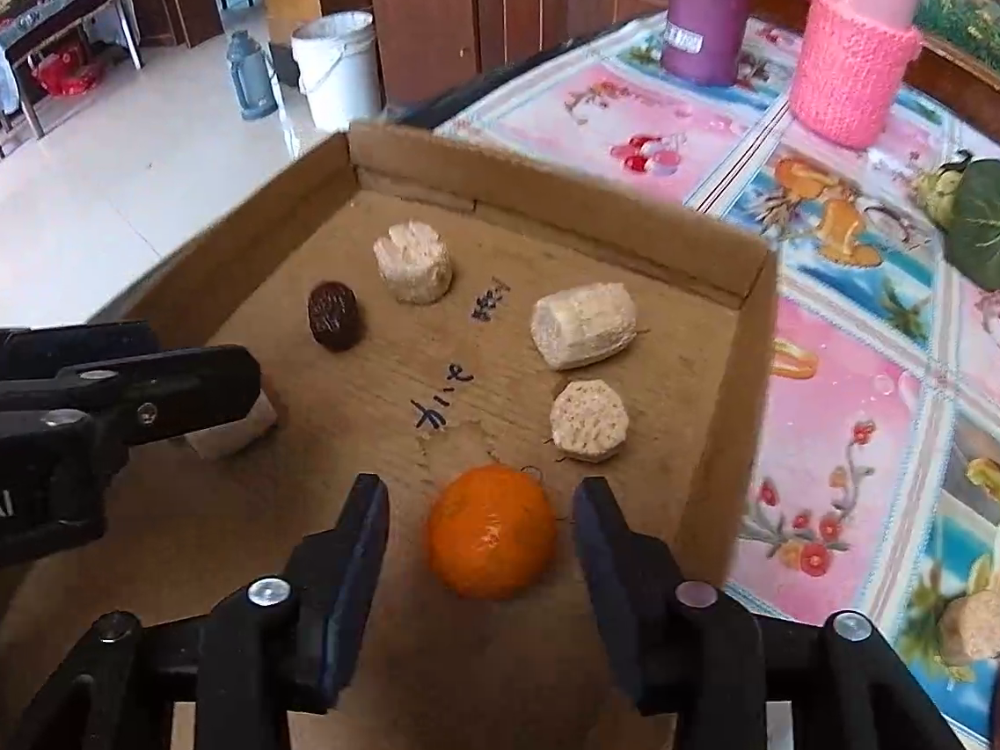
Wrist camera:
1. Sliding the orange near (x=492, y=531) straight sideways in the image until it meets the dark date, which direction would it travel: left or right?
Left.
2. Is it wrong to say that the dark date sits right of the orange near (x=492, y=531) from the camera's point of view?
Yes.
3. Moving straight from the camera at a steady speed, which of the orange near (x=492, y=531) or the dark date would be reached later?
The dark date.
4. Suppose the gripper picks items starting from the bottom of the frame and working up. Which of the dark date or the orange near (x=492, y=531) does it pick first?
The orange.
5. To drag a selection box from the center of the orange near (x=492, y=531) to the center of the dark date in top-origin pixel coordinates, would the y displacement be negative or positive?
Negative.
